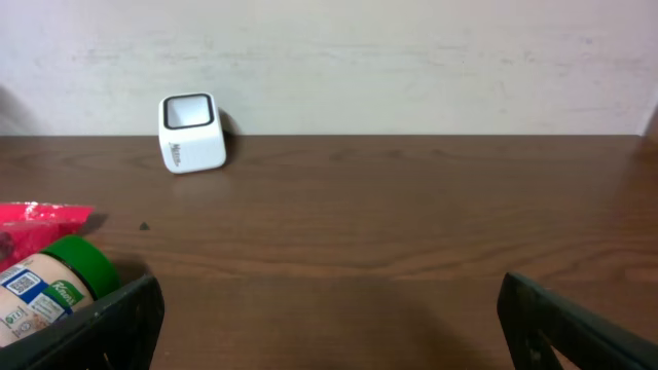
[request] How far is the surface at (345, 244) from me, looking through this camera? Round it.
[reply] Looks like 14 inches.
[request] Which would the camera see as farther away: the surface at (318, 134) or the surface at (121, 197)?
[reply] The surface at (318, 134) is farther.
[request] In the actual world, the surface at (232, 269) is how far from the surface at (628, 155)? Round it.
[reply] roughly 24 inches
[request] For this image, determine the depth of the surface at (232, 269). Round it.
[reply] It's 13 inches away.
